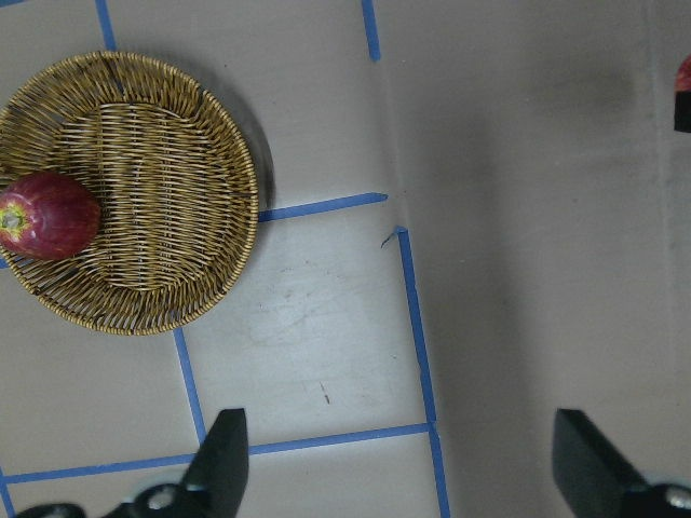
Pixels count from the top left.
[INFO] the point at (516,199) depth value (inches): 18
[INFO] distance camera to the point at (461,386) (inches): 19
[INFO] Euclidean distance the point at (461,386) to the point at (261,404) (inches): 8
[INFO] further back: the point at (635,24) or the point at (202,406): point at (202,406)
